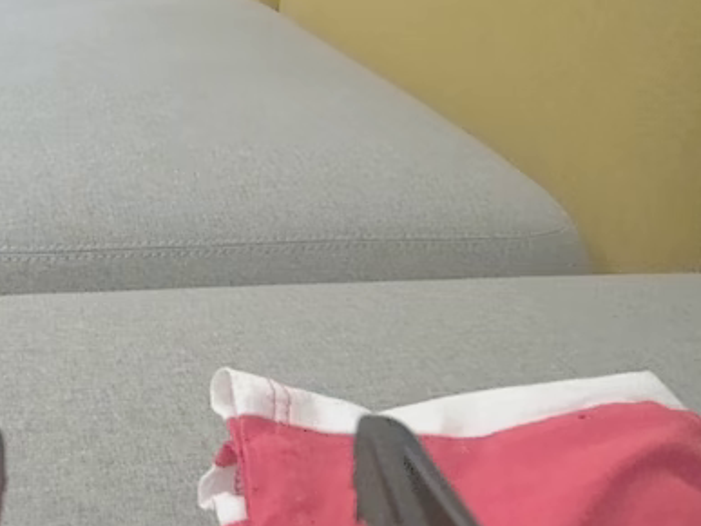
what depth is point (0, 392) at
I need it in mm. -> about 338 millimetres
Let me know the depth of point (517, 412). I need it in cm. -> about 27.2 centimetres
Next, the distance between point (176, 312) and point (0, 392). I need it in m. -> about 0.115 metres
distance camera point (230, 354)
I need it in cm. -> about 39.0 centimetres
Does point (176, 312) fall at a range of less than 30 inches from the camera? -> yes
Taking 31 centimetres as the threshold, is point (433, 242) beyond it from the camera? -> yes
